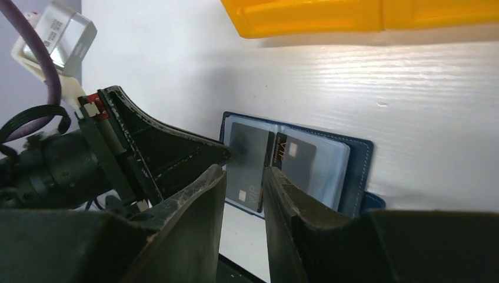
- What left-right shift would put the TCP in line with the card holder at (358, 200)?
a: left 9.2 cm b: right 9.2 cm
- b
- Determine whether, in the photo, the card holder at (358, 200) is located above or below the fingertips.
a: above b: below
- b
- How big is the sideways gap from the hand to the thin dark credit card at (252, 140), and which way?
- Right 0.7 cm.
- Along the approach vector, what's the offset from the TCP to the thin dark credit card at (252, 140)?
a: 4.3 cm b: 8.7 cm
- b
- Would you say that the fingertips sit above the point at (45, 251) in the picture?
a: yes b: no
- a
